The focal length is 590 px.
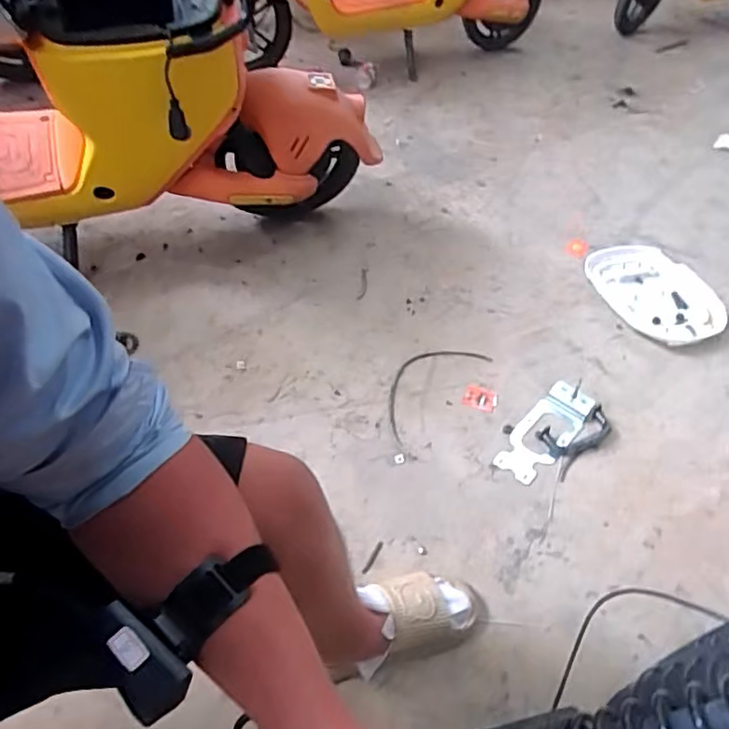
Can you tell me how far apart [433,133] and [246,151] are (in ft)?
2.841

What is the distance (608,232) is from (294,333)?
0.940 m

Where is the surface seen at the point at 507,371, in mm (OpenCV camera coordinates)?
(316, 17, 1275)

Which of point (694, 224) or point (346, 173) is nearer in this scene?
point (346, 173)

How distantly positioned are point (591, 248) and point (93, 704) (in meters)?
1.455

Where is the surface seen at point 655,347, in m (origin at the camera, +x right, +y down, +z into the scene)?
(0.682, -0.039, 1.324)

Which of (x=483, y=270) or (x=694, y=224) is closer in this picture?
(x=483, y=270)

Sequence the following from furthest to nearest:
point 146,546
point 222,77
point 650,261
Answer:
point 650,261 > point 222,77 > point 146,546

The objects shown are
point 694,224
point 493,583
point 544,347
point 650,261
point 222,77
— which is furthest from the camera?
point 694,224

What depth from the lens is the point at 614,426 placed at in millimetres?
1164

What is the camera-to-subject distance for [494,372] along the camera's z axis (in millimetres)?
1273

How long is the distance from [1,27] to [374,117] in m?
1.264

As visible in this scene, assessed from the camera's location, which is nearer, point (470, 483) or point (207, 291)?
point (470, 483)

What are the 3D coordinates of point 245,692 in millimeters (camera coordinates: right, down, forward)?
(-72, 201, 365)

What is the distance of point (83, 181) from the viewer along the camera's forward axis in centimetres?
126.2

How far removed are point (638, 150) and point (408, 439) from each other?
1.517m

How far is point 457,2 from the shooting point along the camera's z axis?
2197mm

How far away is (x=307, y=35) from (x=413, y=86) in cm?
52.7

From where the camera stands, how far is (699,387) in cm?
123.3

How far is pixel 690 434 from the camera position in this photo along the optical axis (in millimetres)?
1145

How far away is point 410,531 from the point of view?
1.014 m

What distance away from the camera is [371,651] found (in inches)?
31.75

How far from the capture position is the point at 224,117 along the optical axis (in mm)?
1183
